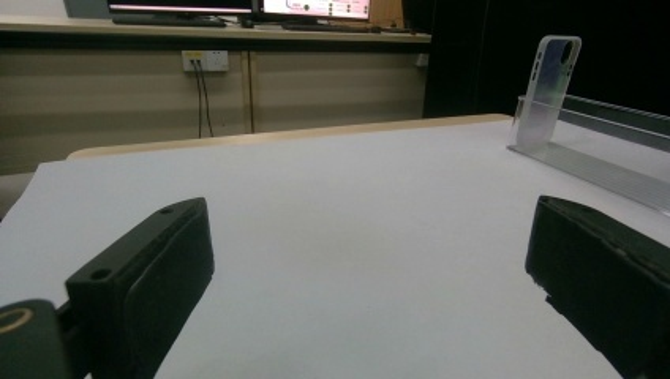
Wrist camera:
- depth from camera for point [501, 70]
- about 128.7 centimetres
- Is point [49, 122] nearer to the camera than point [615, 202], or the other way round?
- point [615, 202]
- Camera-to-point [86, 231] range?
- about 26.5 centimetres
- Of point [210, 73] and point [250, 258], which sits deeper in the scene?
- point [210, 73]
